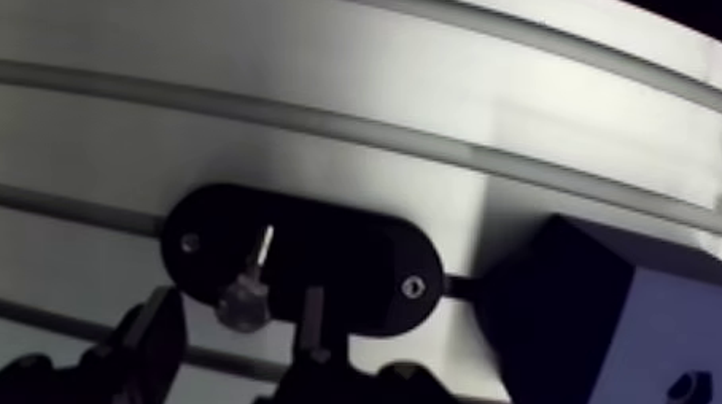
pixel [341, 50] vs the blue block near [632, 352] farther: pixel [341, 50]
